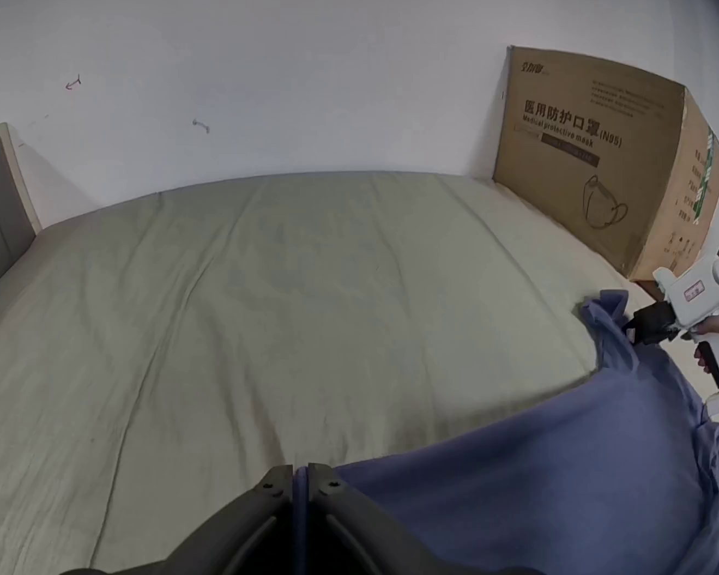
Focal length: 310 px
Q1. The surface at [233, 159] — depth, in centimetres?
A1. 76.7

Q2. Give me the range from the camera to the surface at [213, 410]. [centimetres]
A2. 22.5

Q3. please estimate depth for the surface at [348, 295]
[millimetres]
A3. 373

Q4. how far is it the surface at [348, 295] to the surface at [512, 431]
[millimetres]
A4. 239

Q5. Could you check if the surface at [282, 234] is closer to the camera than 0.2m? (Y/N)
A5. N

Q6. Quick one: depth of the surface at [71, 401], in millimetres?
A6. 199

